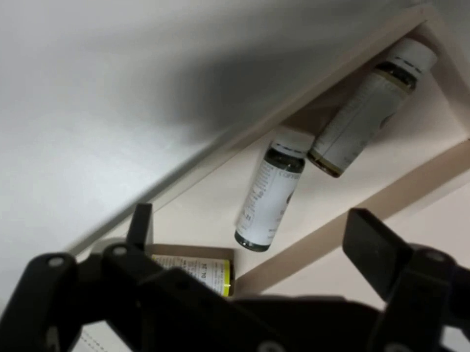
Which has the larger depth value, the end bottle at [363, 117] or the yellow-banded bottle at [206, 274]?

yellow-banded bottle

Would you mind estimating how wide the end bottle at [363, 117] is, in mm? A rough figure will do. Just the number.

23

